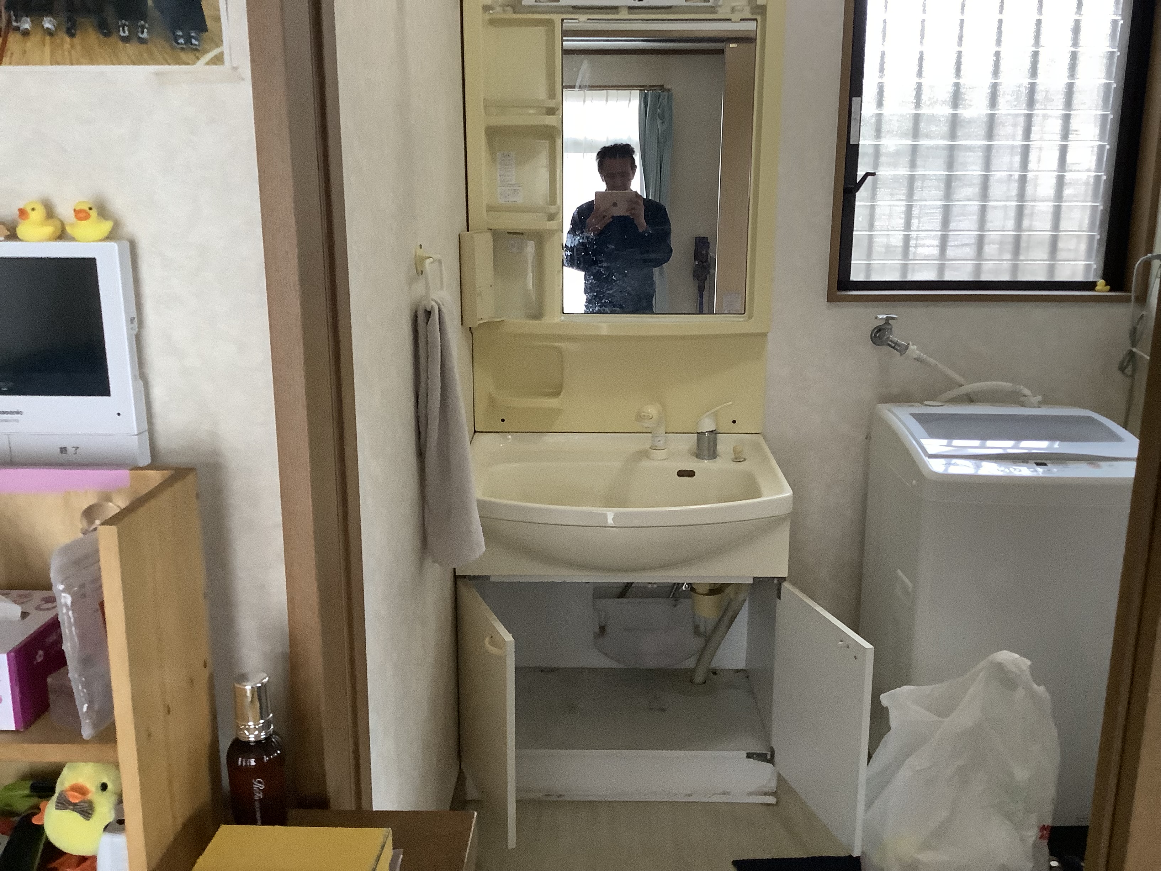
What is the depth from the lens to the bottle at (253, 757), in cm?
137.1
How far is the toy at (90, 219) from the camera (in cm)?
123.8
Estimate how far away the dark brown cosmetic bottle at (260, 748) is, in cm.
137.1
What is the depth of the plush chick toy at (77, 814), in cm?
129.1
